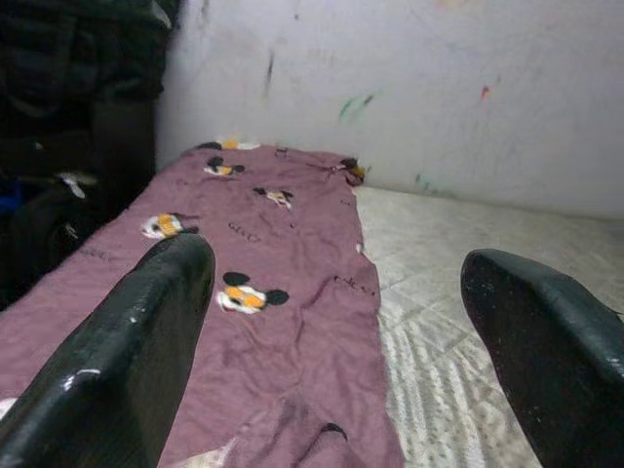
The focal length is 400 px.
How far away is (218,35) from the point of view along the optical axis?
1.250m

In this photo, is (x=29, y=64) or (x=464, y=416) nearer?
(x=464, y=416)

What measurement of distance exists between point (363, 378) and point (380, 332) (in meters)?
0.160

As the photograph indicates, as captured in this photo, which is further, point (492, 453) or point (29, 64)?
point (29, 64)

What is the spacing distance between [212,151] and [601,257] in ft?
4.040

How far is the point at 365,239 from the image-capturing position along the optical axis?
103.3cm

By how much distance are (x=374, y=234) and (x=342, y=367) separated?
0.540m

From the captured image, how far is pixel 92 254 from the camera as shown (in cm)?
78.2

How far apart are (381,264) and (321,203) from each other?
11.92 inches

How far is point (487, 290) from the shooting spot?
3.58 inches

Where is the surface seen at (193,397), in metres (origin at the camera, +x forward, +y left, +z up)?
(0.506, 0.155, -0.209)

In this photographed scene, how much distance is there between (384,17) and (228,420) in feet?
3.960

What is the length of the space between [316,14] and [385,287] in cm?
89.0

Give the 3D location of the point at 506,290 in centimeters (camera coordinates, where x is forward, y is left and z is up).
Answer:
(8.3, -4.0, -1.2)

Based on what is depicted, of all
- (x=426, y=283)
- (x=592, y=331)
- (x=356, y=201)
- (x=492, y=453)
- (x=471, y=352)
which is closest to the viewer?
(x=592, y=331)

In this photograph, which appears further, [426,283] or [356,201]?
[356,201]

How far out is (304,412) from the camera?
442 millimetres

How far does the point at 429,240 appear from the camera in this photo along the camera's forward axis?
42.77 inches

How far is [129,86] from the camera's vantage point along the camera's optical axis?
1011 mm

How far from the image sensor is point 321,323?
67.4 cm

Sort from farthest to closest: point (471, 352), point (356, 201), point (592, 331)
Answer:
1. point (356, 201)
2. point (471, 352)
3. point (592, 331)

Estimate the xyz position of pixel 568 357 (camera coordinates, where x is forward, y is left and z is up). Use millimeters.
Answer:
(64, -41, -20)

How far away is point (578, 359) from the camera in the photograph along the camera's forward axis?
0.062 meters
